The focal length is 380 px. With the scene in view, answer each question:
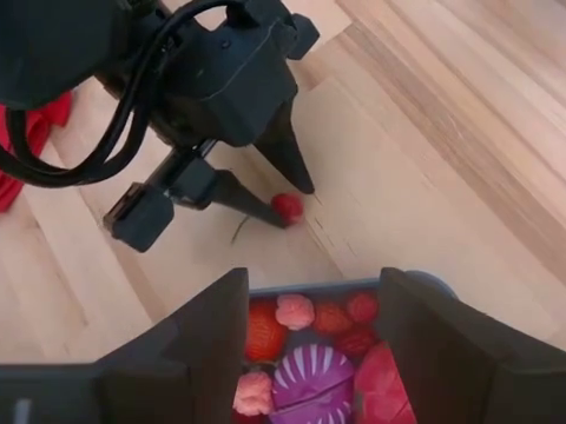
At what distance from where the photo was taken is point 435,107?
0.289m

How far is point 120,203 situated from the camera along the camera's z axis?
22.0 cm

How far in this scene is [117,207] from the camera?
0.216 metres

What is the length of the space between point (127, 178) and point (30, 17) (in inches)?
8.31

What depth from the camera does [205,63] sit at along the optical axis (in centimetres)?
18.3

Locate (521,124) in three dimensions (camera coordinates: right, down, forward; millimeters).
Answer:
(173, -64, 275)

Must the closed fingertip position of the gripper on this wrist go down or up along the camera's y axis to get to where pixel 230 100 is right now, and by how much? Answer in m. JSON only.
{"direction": "up", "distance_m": 0.069}

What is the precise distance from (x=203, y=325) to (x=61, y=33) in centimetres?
11.3

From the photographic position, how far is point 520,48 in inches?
11.29

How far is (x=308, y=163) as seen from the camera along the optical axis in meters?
0.298

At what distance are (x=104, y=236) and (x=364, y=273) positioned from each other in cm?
21.3

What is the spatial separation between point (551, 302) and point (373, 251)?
0.388 ft

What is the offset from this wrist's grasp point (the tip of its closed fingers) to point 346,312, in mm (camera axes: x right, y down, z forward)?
(31, 47, 142)

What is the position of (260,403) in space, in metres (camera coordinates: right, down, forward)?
(-0.014, 0.114, 0.226)

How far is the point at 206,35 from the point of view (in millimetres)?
194

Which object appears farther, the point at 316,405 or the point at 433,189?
the point at 433,189

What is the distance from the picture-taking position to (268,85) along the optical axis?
182mm

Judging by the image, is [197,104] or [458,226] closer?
[197,104]

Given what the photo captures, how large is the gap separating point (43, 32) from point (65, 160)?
0.808 ft

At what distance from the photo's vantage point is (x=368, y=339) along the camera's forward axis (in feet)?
0.813

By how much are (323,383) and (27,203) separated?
29.8 cm

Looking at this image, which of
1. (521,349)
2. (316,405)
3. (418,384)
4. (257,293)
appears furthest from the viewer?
(257,293)

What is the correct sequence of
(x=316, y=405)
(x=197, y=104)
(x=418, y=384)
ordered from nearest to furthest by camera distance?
(x=418, y=384) < (x=197, y=104) < (x=316, y=405)

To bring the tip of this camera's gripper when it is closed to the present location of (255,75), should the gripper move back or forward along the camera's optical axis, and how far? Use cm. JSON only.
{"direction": "forward", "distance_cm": 6.6}

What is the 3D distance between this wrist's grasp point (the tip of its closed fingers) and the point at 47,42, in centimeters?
11.7

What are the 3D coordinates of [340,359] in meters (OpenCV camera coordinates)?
(0.035, 0.090, 0.232)

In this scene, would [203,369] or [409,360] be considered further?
[409,360]
